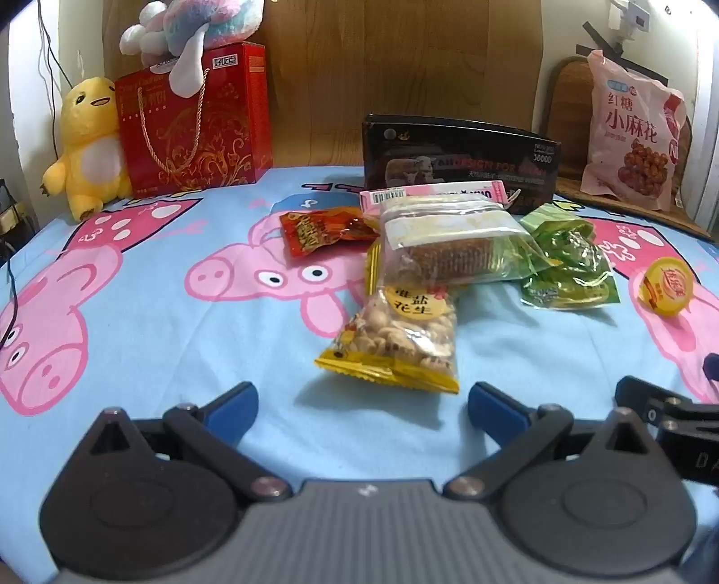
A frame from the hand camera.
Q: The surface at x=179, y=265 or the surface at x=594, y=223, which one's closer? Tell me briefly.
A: It's the surface at x=179, y=265.
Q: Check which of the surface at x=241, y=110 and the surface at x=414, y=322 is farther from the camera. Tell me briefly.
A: The surface at x=241, y=110 is further.
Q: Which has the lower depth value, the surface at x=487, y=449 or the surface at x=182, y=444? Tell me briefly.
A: The surface at x=182, y=444, I think.
